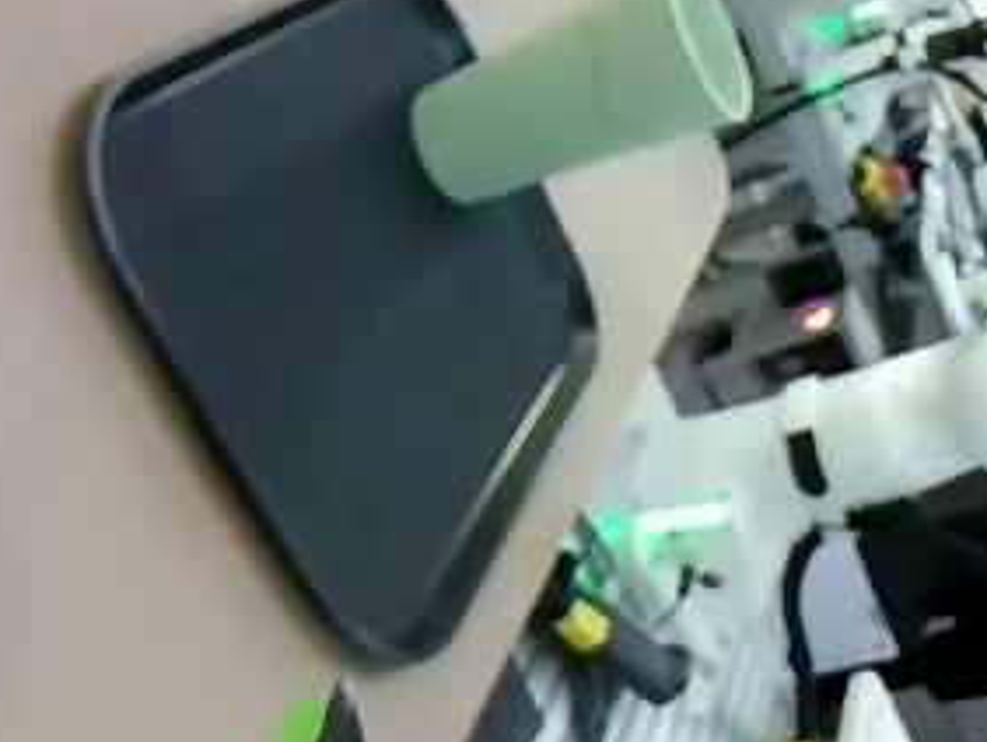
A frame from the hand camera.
Can you tell me if the pale mint-green plastic cup at (645, 68) is too wide for a gripper that opens to 10 centimetres?

no

For moving the pale mint-green plastic cup at (645, 68) to the black tray at (376, 348), state the direction in the image: up or down.

down

If the robot picked up the pale mint-green plastic cup at (645, 68), would it need to carry it left or right to reach the black tray at (376, 348)?

left

